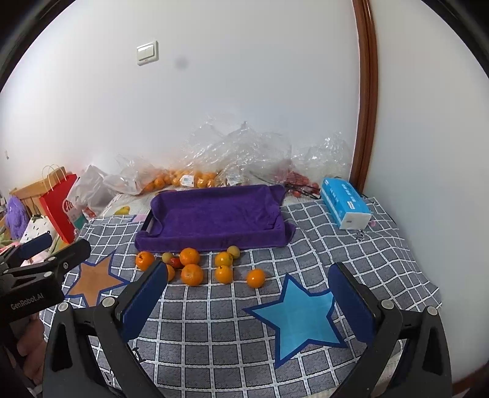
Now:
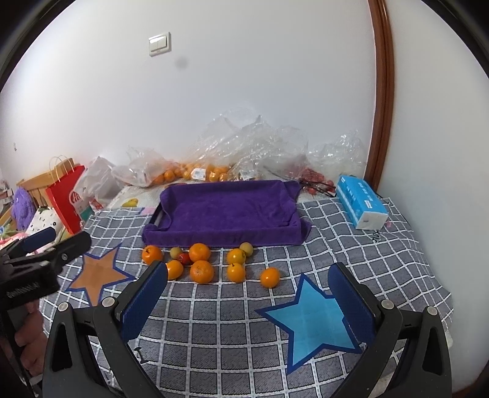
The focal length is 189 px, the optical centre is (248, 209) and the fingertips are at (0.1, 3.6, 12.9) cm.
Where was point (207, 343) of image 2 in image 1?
[199, 340]
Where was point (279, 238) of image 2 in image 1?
[264, 241]
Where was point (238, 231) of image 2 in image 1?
[225, 235]
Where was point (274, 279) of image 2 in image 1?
[259, 279]
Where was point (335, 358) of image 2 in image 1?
[321, 353]
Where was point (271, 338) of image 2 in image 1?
[258, 334]
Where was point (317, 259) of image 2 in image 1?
[301, 259]
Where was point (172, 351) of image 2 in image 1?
[168, 349]
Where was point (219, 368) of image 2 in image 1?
[212, 364]
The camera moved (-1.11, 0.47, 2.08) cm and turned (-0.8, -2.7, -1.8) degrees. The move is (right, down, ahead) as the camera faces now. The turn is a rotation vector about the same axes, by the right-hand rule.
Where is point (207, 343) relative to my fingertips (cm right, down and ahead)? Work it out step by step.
Same point in image 1: (199, 340)
Lens distortion: too large to triangulate
Depth by eye ~ 21.5 cm
Right of the camera ~ -5.9 cm
Down from the camera ~ 19.1 cm
From the fingertips = (right, down, depth) - fingertips = (-5.9, 19.1, 21.5) - (0.1, 3.6, 12.9) = (-6.0, 15.5, 8.6) cm
Between the fingers? no
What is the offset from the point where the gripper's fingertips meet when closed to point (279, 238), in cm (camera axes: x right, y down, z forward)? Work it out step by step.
Same point in image 1: (264, 241)
Lens distortion: small
Without the rotation = (264, 241) rotated by (0.8, 2.7, 1.8) degrees = (272, 239)
Shift in x = 272 - 279 = -7 px, too small to triangulate
Depth by eye ~ 36.8 cm
Right of the camera ~ 6.2 cm
Down from the camera ~ 5.9 cm
From the fingertips = (right, down, depth) - fingertips = (6.2, 5.9, 36.8) - (0.1, 3.6, 12.9) = (6.1, 2.3, 23.9) cm
Between the fingers? no
